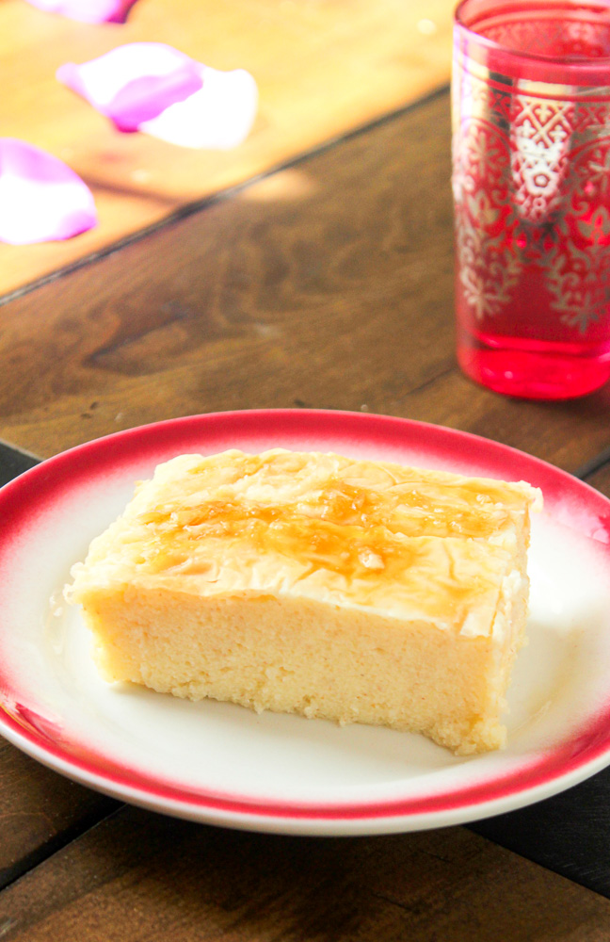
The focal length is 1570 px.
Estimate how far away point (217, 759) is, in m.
0.295
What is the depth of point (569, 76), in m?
0.361
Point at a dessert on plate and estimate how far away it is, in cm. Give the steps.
Location: (319, 592)
Endpoints: (74, 569), (526, 610)
Span in pixels = √((526 − 74)² + (610 − 569)²) = 454 px
Real span ≈ 8.9 cm
Depth = focal length × real span ÷ span in pixels = 1570 × 8.9 ÷ 454 = 30.8 cm
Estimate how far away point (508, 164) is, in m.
0.381
